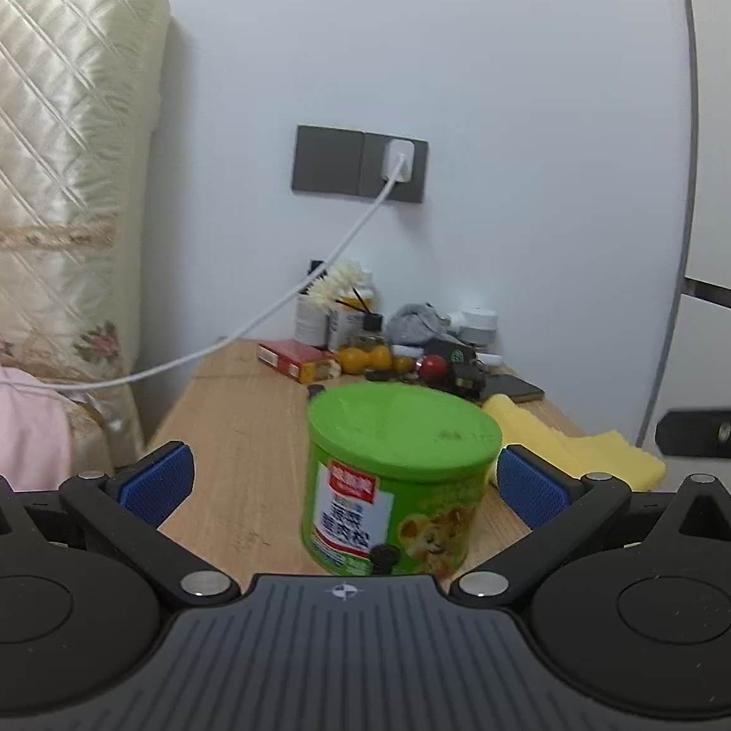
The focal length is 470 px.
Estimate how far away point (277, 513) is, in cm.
26.3
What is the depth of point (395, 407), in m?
0.246
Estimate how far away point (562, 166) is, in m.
0.581
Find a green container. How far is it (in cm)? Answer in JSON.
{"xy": [400, 479], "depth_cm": 19.0}
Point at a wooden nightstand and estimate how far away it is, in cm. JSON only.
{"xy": [248, 434], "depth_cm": 35.6}
